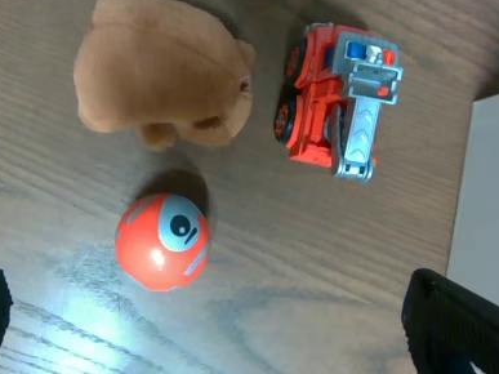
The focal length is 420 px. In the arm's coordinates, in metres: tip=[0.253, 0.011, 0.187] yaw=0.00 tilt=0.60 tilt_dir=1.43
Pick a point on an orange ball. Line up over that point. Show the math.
Orange ball: at (161, 240)
Where the gripper would land: (173, 235)
Error right in the image ≈ -0.007 m
Error up in the image ≈ -0.002 m
Image right, in the arm's axes = (cos(yaw), sin(yaw)) = (cos(0.00), sin(0.00)) = (1.000, 0.000)
Image up, in the arm's axes = (-sin(yaw), cos(yaw)) = (0.000, 1.000)
Move = error right × image right + error up × image up = -0.007 × (1.000, 0.000) + (-0.002) × (0.000, 1.000) = (-0.007, -0.002) m
Goal = tip + move = (0.253, 0.011) + (-0.007, -0.002) = (0.246, 0.009) m
Distance to move = √((-0.007)² + (-0.002)²) = 0.007 m
Lined up before the move (within 0.02 m)? 0.007 < 0.02, so yes
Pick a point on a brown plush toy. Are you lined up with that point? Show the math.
Brown plush toy: at (164, 63)
Where the gripper would land: (173, 235)
Error right in the image ≈ -0.008 m
Error up in the image ≈ 0.089 m
Image right, in the arm's axes = (cos(yaw), sin(yaw)) = (cos(0.00), sin(0.00)) = (1.000, 0.000)
Image up, in the arm's axes = (-sin(yaw), cos(yaw)) = (0.000, 1.000)
Move = error right × image right + error up × image up = -0.008 × (1.000, 0.000) + 0.089 × (0.000, 1.000) = (-0.008, 0.089) m
Goal = tip + move = (0.253, 0.011) + (-0.008, 0.089) = (0.245, 0.100) m
Distance to move = √((-0.008)² + 0.089²) = 0.089 m
Lined up (within 0.02 m)? 0.089 ≥ 0.02, so no
